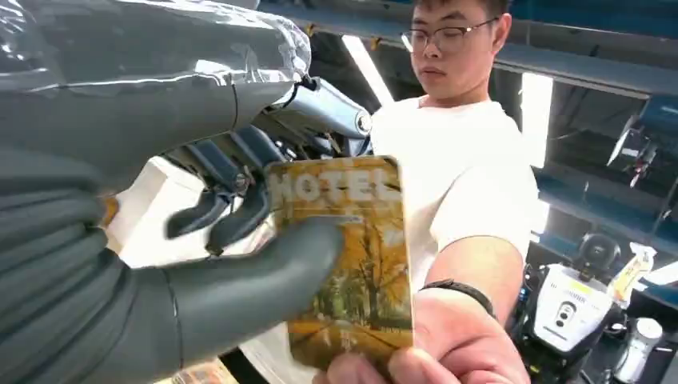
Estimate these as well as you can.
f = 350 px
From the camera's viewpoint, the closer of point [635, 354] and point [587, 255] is point [635, 354].
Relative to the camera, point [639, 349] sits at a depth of 1.5 meters.
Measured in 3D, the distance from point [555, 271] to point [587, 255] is 0.3 meters.
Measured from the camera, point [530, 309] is 1.8 meters away.
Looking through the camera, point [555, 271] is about 1.8 meters away.
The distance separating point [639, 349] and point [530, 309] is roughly 0.4 meters.
